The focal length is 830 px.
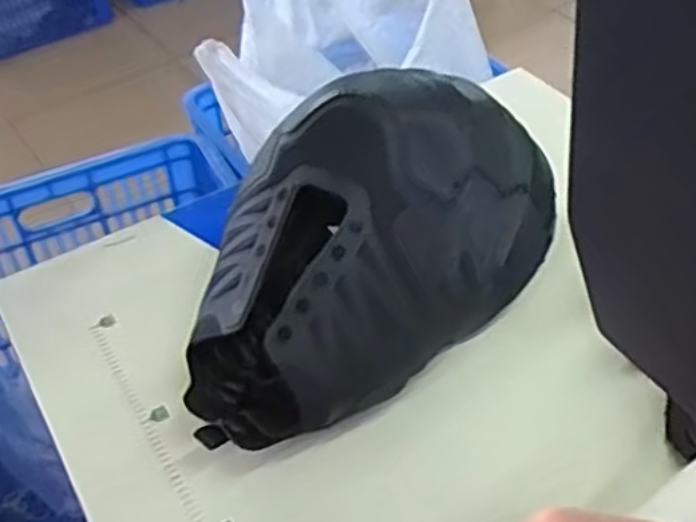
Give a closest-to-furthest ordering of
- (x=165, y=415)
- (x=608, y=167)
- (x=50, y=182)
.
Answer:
(x=608, y=167) < (x=165, y=415) < (x=50, y=182)

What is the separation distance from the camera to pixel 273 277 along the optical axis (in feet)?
1.680

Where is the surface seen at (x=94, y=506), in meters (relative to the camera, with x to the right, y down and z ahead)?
(-0.156, 0.151, 0.506)

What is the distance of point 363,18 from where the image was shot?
1.199 metres

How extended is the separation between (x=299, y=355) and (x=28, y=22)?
7.732ft

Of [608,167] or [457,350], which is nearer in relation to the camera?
[608,167]

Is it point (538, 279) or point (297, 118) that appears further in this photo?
point (538, 279)

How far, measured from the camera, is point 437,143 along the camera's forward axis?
0.512 meters

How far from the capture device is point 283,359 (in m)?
0.492

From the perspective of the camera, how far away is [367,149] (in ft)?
1.597

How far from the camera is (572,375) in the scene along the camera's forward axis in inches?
22.12

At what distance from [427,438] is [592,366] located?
0.402 feet

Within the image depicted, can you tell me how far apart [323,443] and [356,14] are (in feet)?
2.742

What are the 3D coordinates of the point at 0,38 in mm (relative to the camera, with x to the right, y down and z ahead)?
(-1049, -673, 2468)

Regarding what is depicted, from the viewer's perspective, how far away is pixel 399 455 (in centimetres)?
53.8

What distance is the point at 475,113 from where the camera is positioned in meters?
0.556

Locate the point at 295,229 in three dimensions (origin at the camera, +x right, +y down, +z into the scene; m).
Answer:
(-0.033, -0.019, 0.511)

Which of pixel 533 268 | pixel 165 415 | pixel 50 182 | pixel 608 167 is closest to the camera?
pixel 608 167

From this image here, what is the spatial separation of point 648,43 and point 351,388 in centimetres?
39.0

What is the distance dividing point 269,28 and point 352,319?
0.775 metres

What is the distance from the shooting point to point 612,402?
1.802ft

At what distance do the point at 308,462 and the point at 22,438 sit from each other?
2.038ft

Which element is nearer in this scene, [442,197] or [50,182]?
[442,197]
